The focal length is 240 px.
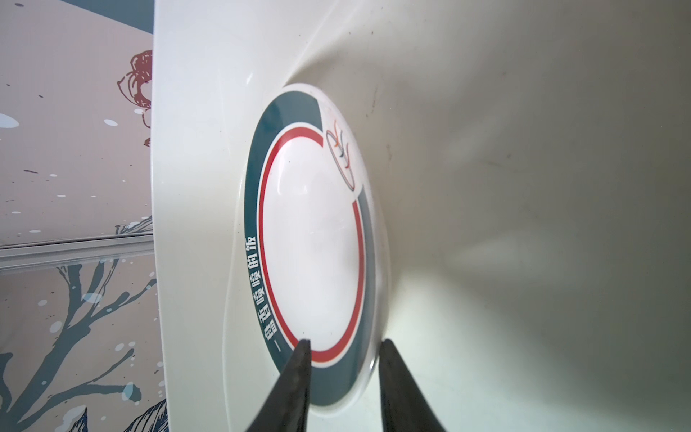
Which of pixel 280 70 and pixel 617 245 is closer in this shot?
pixel 617 245

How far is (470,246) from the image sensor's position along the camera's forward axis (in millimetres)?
95

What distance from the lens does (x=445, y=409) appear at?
0.354 ft

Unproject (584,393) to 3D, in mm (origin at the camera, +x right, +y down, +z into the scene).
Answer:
(72, 51, 73)

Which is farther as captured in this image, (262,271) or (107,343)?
(107,343)

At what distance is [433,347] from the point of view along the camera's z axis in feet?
0.36

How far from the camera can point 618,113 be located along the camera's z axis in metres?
0.06

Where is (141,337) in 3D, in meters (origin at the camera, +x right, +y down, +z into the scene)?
(-0.462, 0.266, 0.553)

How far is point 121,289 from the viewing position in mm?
555

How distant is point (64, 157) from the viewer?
0.30 m

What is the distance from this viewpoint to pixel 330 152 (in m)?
0.13

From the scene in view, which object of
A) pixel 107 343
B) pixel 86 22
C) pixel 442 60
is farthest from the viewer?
pixel 107 343

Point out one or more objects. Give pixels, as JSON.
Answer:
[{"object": "red ring", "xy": [310, 240]}]

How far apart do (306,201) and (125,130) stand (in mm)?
276

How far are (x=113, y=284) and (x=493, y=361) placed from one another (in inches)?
29.34

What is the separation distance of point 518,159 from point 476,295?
50 mm

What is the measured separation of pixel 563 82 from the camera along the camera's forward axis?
0.07 m

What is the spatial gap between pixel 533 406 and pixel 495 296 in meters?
0.04
